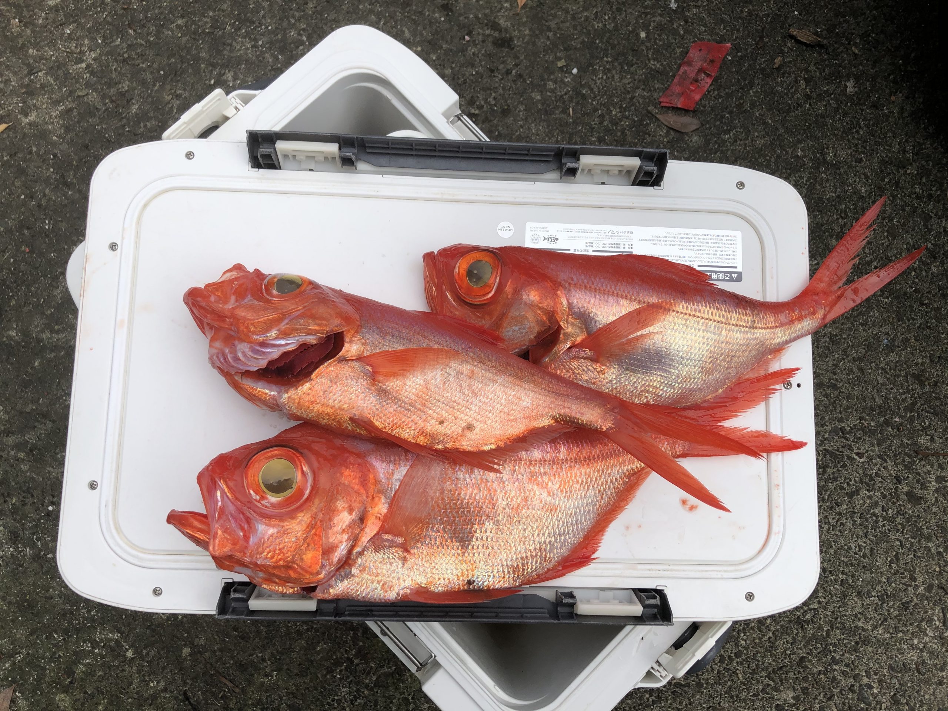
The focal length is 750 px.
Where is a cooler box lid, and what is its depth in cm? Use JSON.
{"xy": [376, 257], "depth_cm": 56.5}
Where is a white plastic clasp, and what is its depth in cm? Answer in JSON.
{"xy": [204, 116], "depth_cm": 59.5}
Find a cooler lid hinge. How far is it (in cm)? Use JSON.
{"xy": [457, 156], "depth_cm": 57.0}
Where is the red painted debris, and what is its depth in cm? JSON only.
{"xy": [694, 75], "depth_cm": 78.1}
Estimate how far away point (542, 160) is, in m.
0.576
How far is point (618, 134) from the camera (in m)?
0.780
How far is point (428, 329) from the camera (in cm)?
47.2
